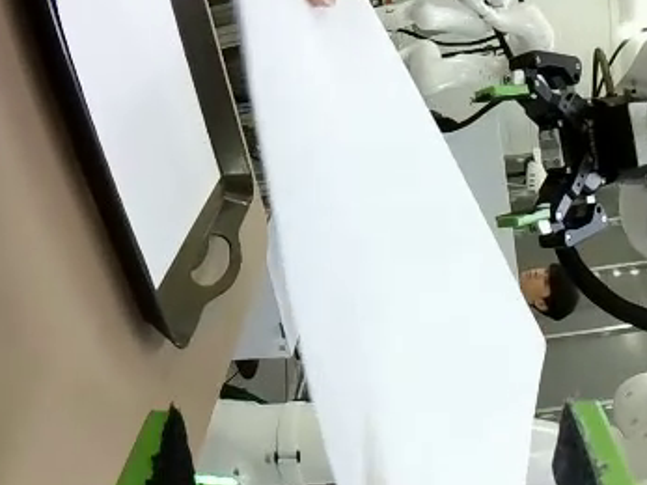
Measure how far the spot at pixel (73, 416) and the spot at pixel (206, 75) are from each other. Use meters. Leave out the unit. 0.396
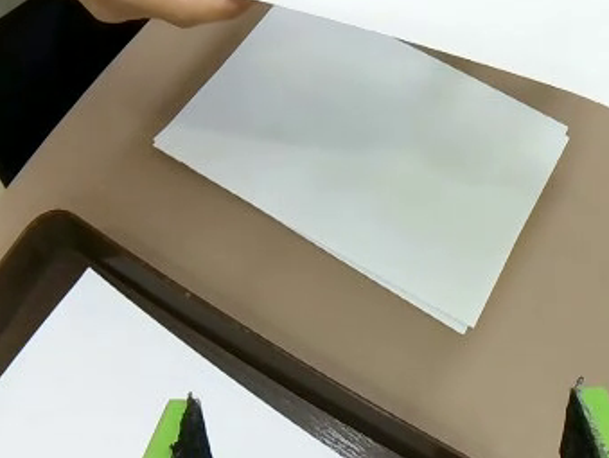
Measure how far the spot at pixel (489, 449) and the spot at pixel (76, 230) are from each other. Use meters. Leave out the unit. 0.349
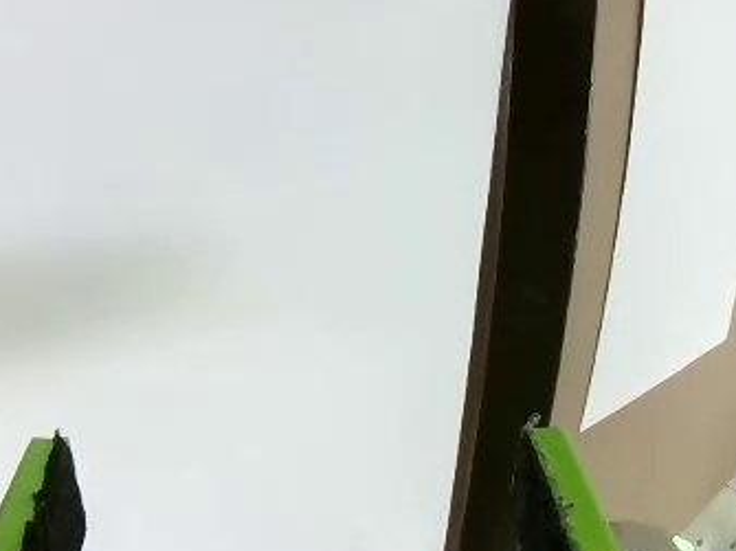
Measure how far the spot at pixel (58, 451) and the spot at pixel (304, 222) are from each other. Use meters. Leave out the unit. 0.126
